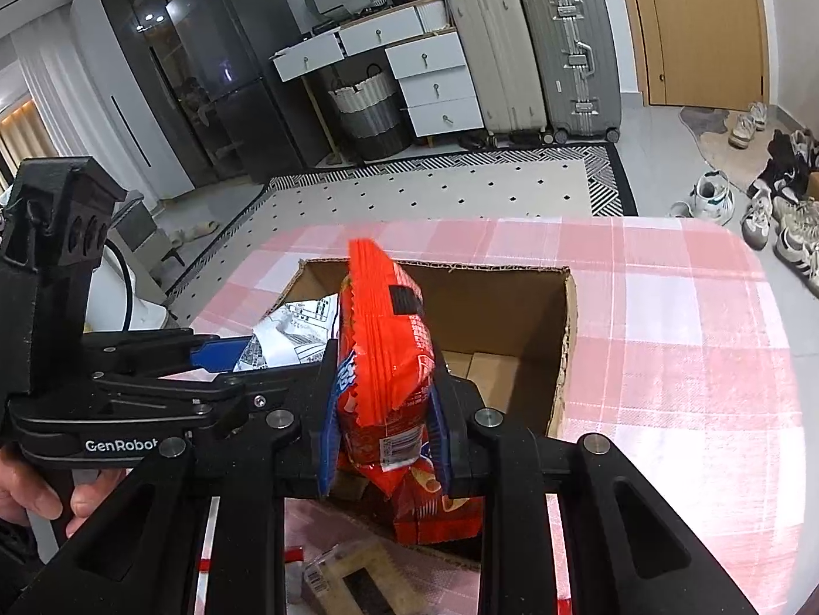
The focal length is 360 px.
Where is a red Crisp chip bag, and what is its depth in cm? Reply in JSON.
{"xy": [382, 414], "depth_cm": 8.7}
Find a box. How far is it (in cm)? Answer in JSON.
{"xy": [512, 316], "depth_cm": 22.2}
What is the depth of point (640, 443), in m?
0.166
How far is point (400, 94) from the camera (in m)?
1.714
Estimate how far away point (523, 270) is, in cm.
19.3
